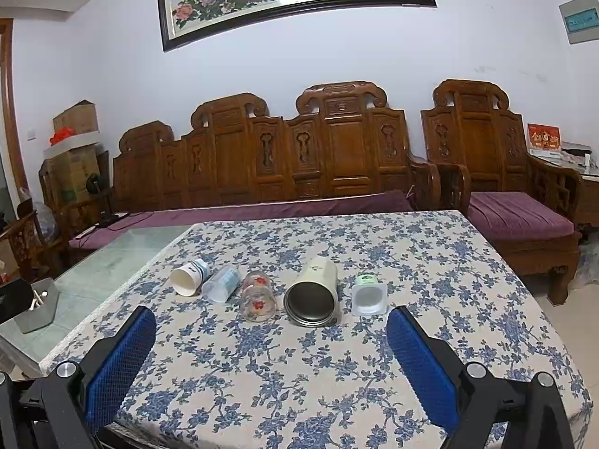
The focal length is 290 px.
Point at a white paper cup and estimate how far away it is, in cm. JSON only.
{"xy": [186, 278], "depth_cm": 61.6}
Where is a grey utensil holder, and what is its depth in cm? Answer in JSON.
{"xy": [36, 318], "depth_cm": 53.0}
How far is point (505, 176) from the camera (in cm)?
122.1
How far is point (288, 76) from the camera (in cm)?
151.9
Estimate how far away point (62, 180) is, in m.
1.720
